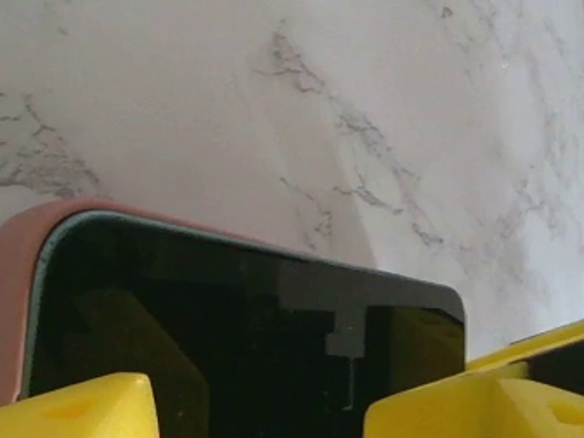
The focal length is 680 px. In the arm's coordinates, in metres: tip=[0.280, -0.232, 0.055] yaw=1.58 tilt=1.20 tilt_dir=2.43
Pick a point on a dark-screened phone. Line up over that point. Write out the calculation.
Dark-screened phone: at (257, 369)
Going straight down, the gripper lands at: (160, 405)
Gap right in the picture ~ 0.024 m
Gap up in the picture ~ 0.006 m
Picture right, in the arm's axes = (cos(yaw), sin(yaw)) = (cos(1.58), sin(1.58)) = (-0.009, 1.000)
Picture up, in the arm's axes = (-sin(yaw), cos(yaw)) = (-1.000, -0.009)
Move = gap right * picture right + gap up * picture up = 0.024 * (-0.009, 1.000) + 0.006 * (-1.000, -0.009) = (-0.006, 0.024) m
New position = tip + move = (0.280, -0.232) + (-0.006, 0.024) = (0.274, -0.208) m
Distance to move = sqrt((-0.006)**2 + 0.024**2) = 0.025 m
Lined up before the move (within 0.02 m)? 0.025 >= 0.02, so no
